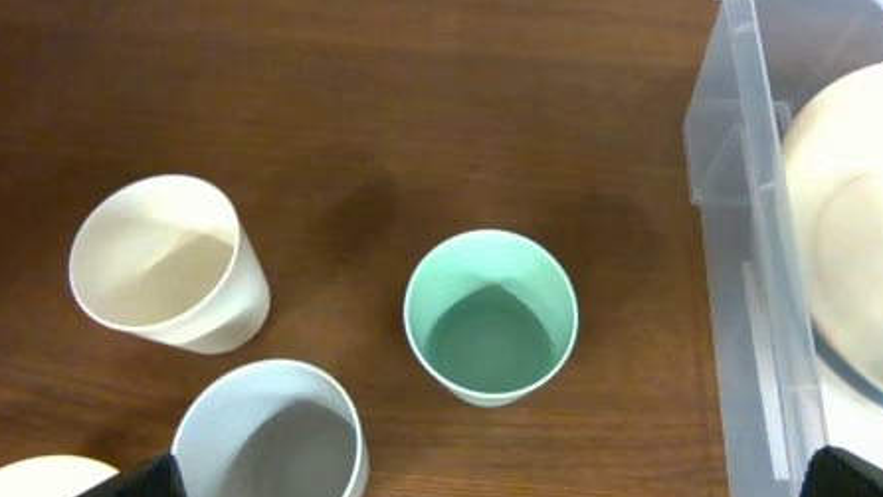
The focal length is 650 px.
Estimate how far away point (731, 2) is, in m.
0.293
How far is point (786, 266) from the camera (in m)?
0.242
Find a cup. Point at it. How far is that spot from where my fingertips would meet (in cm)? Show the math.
Where the fingertips would meet: pixel (495, 487), depth: about 9.5 cm
Cup: pixel (169, 284), depth: about 33.3 cm
Forward = object depth - fingertip depth = 33.3 - 9.5 = 23.8 cm
Right of the fingertips: about -17.2 cm
Down from the fingertips: about -2.1 cm
Distance = sqrt(forward^2 + right^2 + down^2) = sqrt(23.8^2 + (-17.2)^2 + (-2.1)^2) = 29.4 cm
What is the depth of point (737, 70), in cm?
28.0
